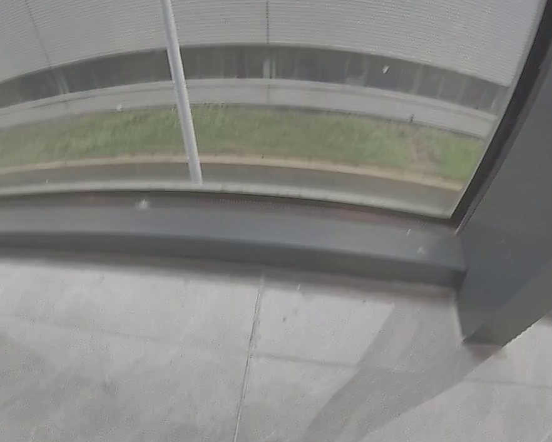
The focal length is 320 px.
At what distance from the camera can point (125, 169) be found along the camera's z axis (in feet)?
1.461

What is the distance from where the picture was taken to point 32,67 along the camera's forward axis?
335 millimetres

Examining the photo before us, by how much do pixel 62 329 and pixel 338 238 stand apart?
0.376 metres

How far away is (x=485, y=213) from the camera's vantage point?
1.226 feet

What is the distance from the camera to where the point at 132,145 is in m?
0.419

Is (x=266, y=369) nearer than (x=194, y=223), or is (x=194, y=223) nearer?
(x=266, y=369)

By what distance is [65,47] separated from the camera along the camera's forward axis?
32.4 cm

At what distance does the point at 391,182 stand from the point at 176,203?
287mm

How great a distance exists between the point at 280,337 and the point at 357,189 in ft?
0.716

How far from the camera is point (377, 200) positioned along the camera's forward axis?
450 millimetres

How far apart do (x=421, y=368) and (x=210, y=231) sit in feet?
1.001

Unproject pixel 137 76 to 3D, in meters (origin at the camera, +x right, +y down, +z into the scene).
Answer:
(-0.150, -0.173, 0.356)

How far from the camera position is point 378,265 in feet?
1.343

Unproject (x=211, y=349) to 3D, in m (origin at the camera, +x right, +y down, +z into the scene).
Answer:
(-0.072, 0.143, 0.344)

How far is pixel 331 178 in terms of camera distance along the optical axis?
437 millimetres

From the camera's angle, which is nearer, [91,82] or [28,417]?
[28,417]

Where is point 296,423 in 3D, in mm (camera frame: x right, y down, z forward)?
(28, 202, 289)

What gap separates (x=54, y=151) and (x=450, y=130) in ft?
1.704

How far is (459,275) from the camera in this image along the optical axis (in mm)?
399

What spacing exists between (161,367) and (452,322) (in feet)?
1.204

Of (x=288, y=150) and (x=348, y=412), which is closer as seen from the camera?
(x=348, y=412)
